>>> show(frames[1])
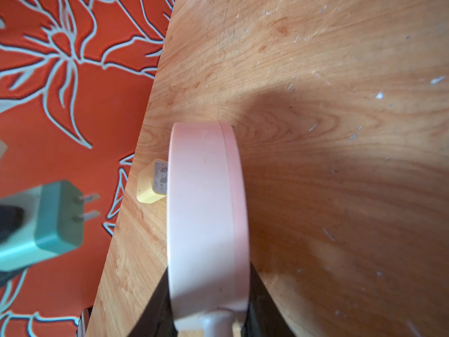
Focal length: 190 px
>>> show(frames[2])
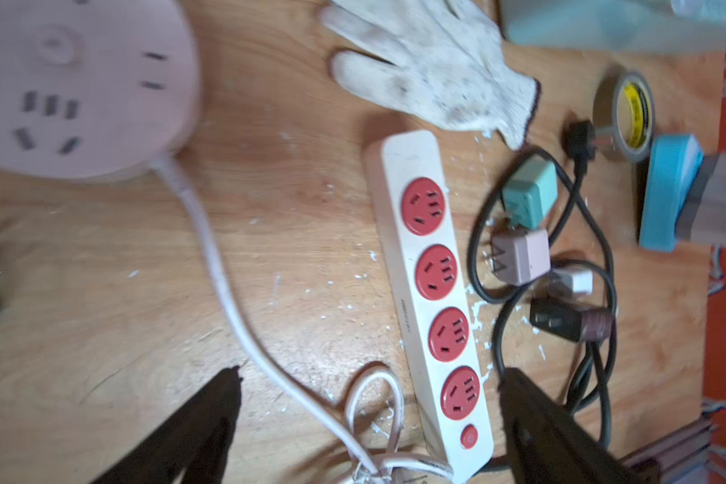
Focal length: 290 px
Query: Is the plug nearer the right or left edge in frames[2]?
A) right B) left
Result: A)
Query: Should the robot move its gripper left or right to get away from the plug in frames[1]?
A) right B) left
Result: A)
